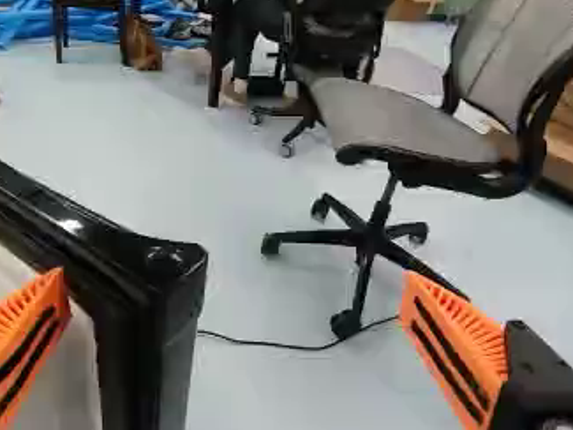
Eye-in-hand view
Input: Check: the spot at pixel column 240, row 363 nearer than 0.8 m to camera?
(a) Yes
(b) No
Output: b
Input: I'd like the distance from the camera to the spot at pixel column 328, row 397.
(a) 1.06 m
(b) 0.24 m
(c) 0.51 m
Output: a
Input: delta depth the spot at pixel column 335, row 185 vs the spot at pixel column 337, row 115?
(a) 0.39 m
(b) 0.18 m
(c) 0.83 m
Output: c
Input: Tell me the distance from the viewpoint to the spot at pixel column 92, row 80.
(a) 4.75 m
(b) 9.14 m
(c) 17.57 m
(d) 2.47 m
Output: d
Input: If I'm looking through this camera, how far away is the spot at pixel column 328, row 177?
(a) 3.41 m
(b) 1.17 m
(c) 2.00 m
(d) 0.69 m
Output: c
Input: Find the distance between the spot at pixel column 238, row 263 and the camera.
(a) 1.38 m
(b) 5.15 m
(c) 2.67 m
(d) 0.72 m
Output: a
